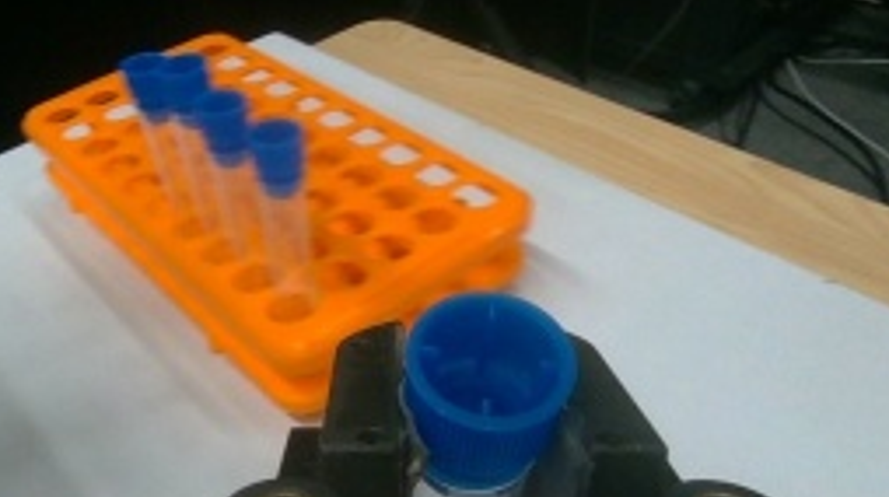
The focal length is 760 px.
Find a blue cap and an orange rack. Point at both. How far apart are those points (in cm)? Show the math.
Blue cap: pixel (491, 358), depth ≈ 8.5 cm
Orange rack: pixel (418, 218), depth ≈ 29.7 cm
Offset across the image ≈ 5.2 cm
Depth offset = 29.7 - 8.5 = 21.2 cm
Total distance = sqrt(offset across the image^2 + depth offset^2) = sqrt(5.2^2 + 21.2^2) = 21.8 cm
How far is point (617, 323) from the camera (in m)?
0.311
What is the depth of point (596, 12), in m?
1.400
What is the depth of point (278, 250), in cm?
24.1
